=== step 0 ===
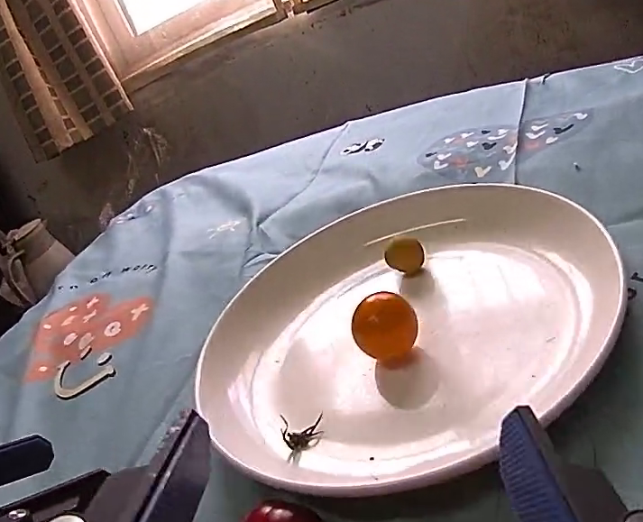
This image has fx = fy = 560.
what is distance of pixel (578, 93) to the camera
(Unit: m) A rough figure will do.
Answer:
0.51 m, roughly.
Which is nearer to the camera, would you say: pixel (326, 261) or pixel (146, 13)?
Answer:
That's pixel (326, 261).
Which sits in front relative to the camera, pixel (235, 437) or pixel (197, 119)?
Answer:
pixel (235, 437)
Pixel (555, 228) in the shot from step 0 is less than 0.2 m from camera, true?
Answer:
no
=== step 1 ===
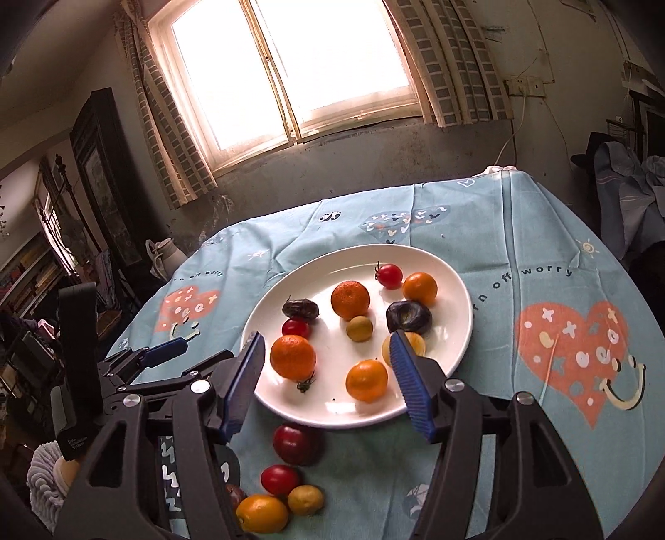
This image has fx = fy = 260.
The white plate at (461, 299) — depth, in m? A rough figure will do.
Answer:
Roughly 0.24 m from the viewpoint.
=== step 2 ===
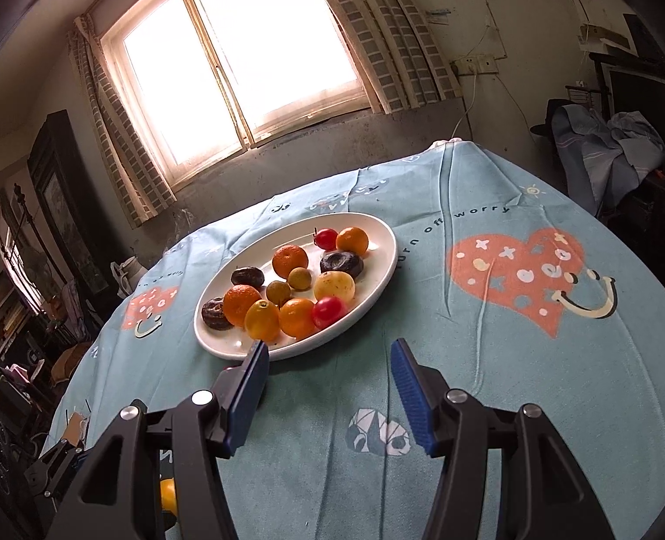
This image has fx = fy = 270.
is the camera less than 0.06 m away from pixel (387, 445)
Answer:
no
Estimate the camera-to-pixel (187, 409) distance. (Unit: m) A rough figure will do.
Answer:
It's roughly 0.07 m from the lens.
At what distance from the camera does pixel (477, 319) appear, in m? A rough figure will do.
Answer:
Pixel (477, 319) sits about 0.19 m away.
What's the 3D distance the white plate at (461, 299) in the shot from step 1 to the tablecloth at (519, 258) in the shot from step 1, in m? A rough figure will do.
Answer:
I get 0.12 m.
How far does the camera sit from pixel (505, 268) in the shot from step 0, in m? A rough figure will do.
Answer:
I'd estimate 0.34 m.
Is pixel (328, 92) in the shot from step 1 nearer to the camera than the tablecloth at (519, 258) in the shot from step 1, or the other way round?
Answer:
the tablecloth at (519, 258) in the shot from step 1
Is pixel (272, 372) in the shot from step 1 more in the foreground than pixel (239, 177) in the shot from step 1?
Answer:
yes
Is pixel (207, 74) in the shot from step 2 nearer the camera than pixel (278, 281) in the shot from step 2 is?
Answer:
no
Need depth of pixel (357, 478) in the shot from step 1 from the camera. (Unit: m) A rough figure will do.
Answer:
0.15 m, roughly.
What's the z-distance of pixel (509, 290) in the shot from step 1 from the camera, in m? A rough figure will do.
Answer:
0.24 m or so.
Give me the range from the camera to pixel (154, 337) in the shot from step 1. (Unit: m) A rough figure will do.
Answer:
Roughly 0.37 m from the viewpoint.
